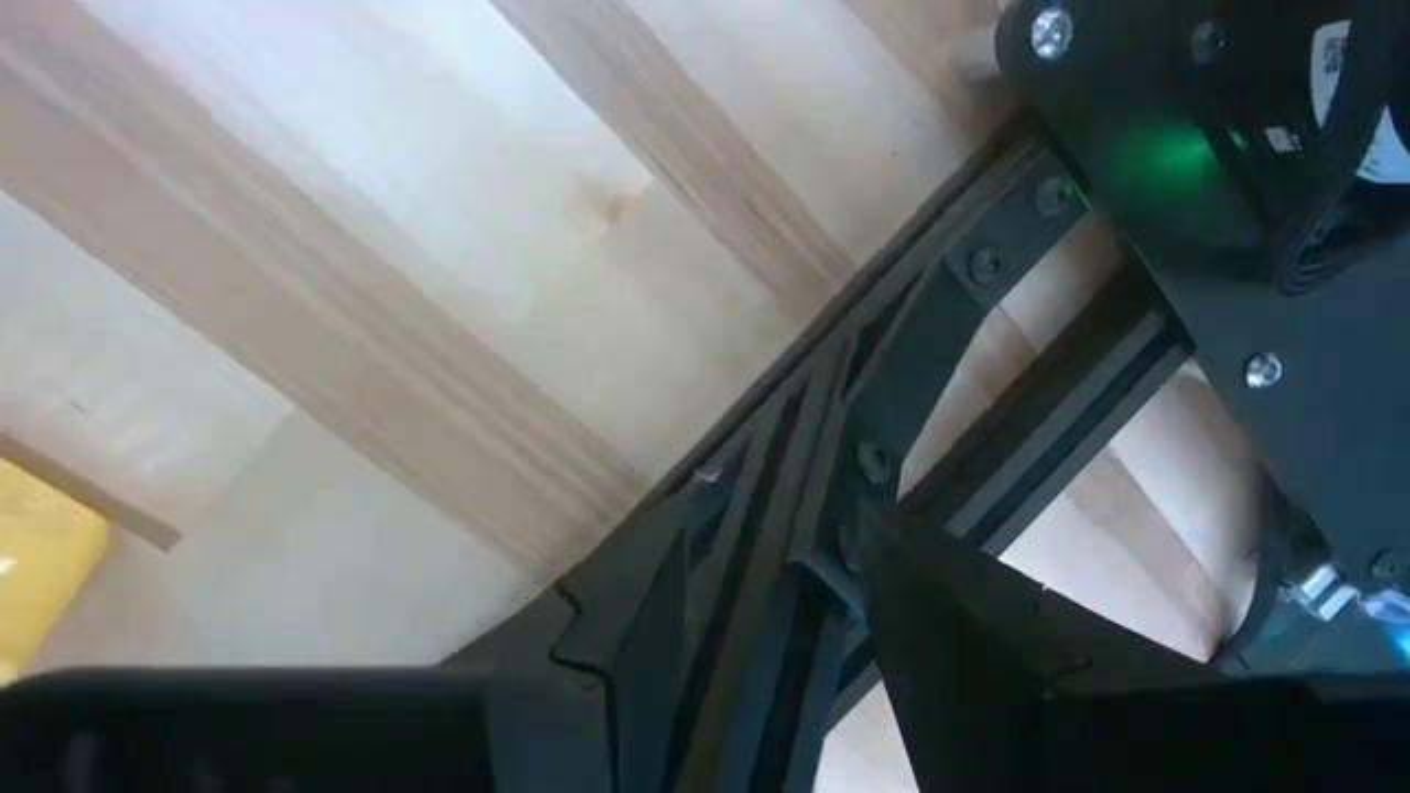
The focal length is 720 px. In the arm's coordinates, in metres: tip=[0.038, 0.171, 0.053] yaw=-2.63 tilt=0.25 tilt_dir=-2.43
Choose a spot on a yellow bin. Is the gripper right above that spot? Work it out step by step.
Yellow bin: at (51, 527)
Going straight down, the gripper lands at: (683, 389)
Error right in the image ≈ -0.134 m
Error up in the image ≈ -0.019 m
Image right, in the arm's axes = (cos(yaw), sin(yaw)) = (cos(-2.63), sin(-2.63)) = (-0.872, -0.490)
Image up, in the arm's axes = (-sin(yaw), cos(yaw)) = (0.490, -0.872)
Move = error right × image right + error up × image up = -0.134 × (-0.872, -0.490) + (-0.019) × (0.490, -0.872) = (0.108, 0.082) m
Goal = tip + move = (0.038, 0.171) + (0.108, 0.082) = (0.146, 0.253) m
Length of the move = √(0.108² + 0.082²) = 0.136 m
Lined up (within 0.02 m)? 0.136 ≥ 0.02, so no
